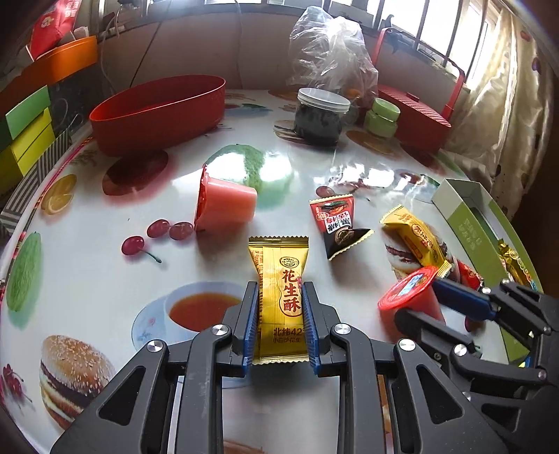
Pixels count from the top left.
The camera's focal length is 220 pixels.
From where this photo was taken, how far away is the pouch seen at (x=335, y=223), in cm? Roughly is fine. 15 cm
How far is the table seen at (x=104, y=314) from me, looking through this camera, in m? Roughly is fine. 0.10 m
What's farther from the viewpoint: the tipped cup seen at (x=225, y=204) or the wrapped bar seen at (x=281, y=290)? the tipped cup
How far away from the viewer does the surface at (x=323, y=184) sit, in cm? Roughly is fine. 21 cm
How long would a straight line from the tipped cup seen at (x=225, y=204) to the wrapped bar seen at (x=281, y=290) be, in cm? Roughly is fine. 7 cm
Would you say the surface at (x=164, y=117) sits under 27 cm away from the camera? yes
